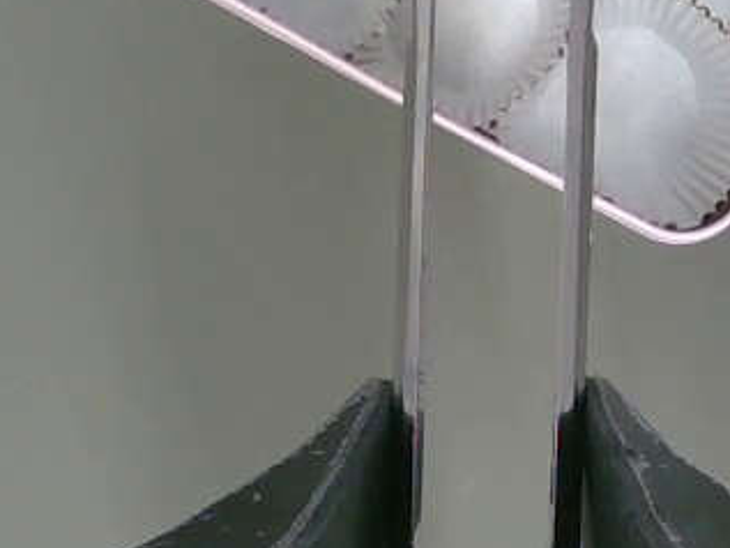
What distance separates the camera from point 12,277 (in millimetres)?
334

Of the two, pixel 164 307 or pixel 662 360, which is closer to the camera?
pixel 662 360

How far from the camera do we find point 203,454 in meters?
0.324

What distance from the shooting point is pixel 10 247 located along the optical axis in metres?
0.334

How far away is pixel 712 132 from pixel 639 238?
0.148 ft

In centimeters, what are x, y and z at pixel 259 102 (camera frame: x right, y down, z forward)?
(-3.4, -5.8, 31.1)

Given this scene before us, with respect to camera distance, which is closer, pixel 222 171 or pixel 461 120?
pixel 461 120

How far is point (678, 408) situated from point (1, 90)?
0.834 ft

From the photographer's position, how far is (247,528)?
3.44 inches

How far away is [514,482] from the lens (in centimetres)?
30.1

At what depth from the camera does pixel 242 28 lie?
0.311 m

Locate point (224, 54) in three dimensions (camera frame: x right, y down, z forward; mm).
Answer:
(-46, -74, 313)

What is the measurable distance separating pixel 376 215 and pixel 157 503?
12.7 centimetres

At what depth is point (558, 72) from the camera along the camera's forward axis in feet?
0.846

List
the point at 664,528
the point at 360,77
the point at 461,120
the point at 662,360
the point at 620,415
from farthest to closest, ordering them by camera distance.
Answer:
the point at 662,360
the point at 461,120
the point at 360,77
the point at 620,415
the point at 664,528

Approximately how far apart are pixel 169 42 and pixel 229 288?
0.279ft

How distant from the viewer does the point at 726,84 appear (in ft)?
0.823

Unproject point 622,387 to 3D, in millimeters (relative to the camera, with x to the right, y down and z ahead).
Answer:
(86, 38, 292)

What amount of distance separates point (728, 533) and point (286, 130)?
0.814ft

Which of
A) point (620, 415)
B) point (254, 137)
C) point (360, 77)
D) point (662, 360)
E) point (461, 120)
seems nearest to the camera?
point (620, 415)

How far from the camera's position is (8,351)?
336mm

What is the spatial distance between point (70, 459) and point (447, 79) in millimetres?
186
